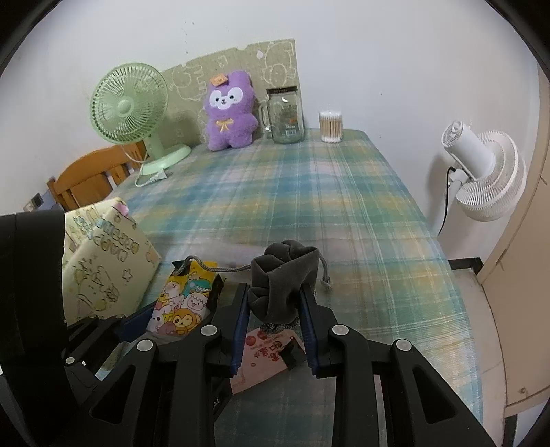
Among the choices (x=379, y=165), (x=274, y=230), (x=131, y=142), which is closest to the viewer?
(x=274, y=230)

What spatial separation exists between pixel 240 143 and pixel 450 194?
1.970ft

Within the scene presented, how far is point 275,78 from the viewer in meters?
0.453

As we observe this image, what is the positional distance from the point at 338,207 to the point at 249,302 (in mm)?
198

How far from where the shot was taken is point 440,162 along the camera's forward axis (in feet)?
1.710

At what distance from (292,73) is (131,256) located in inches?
21.93

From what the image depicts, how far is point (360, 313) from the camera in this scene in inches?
6.25

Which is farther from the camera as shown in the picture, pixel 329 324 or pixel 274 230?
pixel 274 230

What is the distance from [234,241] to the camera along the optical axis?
0.807 feet

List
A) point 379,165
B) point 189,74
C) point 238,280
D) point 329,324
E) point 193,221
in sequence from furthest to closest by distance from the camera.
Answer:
point 189,74 > point 379,165 > point 193,221 > point 238,280 > point 329,324

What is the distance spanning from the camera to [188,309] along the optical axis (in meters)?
0.145

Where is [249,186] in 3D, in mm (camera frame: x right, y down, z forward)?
(-38, -81, 337)

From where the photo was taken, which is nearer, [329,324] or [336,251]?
[329,324]

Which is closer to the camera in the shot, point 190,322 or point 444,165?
point 190,322

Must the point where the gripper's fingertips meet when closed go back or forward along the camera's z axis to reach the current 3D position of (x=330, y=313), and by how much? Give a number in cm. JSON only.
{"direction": "back", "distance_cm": 3.9}

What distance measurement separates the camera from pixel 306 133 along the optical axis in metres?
0.516

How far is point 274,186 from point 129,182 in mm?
457

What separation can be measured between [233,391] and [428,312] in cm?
17.3

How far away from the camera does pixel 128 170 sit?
2.235 feet

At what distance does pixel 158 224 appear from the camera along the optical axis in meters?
0.303

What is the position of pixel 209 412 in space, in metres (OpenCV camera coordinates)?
(-0.018, 0.051, 0.043)

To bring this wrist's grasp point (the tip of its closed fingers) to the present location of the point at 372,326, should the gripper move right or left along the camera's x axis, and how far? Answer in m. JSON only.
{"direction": "right", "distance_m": 0.079}

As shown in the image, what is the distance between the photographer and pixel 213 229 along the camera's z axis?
27.0 centimetres

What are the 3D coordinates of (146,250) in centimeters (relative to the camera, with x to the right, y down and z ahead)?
(-14.4, 1.5, 21.0)

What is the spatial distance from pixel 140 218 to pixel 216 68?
1.503 feet

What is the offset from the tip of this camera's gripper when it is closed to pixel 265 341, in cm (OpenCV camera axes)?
(-0.7, 4.3, 1.8)

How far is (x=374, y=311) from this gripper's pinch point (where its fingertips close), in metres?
0.093
